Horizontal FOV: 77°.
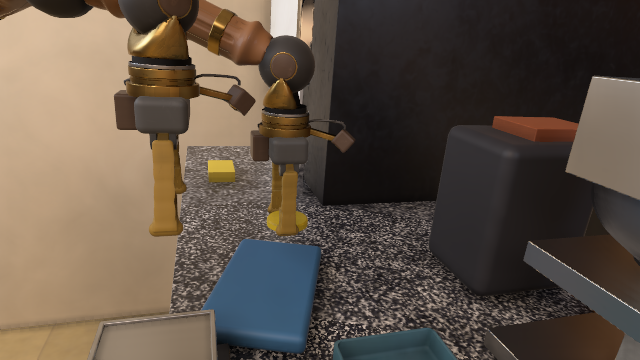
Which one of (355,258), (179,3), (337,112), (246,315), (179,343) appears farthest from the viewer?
(337,112)

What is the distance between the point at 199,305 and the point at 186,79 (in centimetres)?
35.1

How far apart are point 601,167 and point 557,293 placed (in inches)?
15.64

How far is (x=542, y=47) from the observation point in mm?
1006

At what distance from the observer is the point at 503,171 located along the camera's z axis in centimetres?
59.0

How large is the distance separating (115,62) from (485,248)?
149.7cm

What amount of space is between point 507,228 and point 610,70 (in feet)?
2.548

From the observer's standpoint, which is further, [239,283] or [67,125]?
[67,125]

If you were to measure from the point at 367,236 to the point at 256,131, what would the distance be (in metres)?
0.404

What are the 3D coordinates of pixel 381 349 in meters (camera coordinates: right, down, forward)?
(0.079, 0.219, 0.521)

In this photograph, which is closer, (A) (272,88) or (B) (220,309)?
(A) (272,88)

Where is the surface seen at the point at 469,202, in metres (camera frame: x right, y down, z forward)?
(0.245, 0.037, 0.662)

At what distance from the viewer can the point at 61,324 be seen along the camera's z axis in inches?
72.20

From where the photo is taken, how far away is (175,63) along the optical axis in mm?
386

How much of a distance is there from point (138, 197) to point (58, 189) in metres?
0.301

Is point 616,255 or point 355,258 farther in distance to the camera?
point 355,258

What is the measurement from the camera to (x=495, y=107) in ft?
3.375

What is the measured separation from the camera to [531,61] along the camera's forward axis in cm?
101.2

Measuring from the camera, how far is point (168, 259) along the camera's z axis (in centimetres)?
187.7

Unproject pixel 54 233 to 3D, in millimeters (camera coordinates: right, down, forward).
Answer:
(-1119, 225, 1701)

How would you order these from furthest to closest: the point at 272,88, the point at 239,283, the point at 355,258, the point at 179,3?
1. the point at 355,258
2. the point at 239,283
3. the point at 272,88
4. the point at 179,3

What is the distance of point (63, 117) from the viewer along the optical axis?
5.132 feet

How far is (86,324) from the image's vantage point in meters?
1.845
